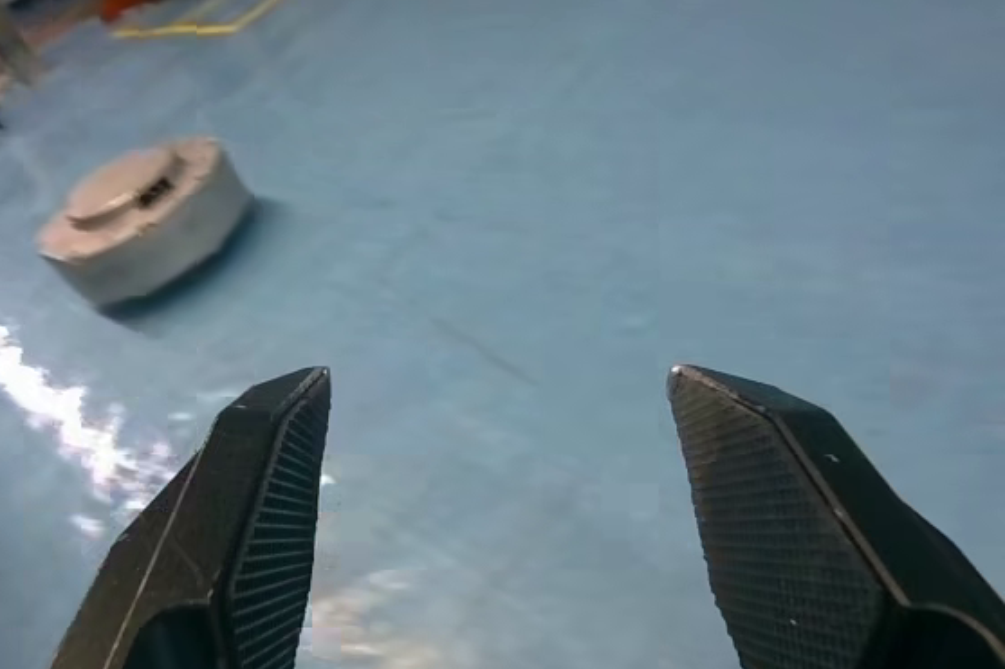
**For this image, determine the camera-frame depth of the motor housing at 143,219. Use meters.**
0.306 meters

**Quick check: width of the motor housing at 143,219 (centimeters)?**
9.2 centimeters

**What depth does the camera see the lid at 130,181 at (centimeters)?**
32.4 centimeters

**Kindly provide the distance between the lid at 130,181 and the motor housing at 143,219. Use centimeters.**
2.9 centimeters

